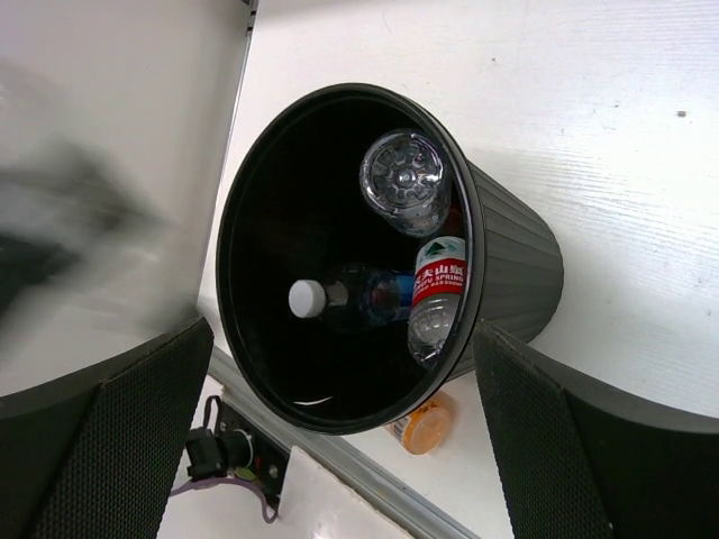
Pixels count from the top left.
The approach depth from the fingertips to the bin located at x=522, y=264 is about 13 cm.
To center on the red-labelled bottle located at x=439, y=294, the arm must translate right.
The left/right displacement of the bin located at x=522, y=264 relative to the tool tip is 13 cm right.
